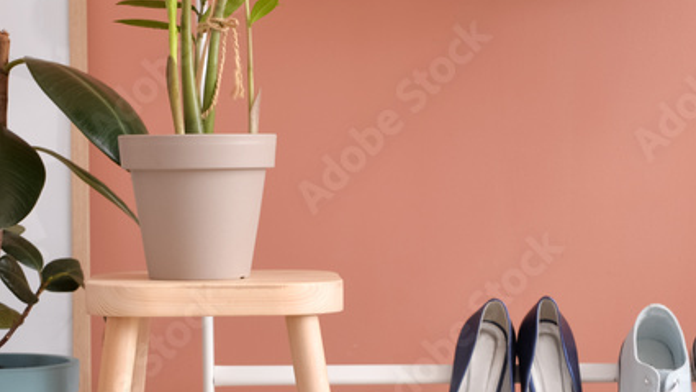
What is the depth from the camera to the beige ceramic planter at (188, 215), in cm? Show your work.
Edges: (121, 162), (274, 162)
Real size across the view ≈ 18.5 cm
Size in the image = 274 - 121 = 153 px
Focal length ≈ 1380 px
Distance from the camera = focal length · real size / size in the image = 1380 · 18.5 / 153 = 166.9 cm
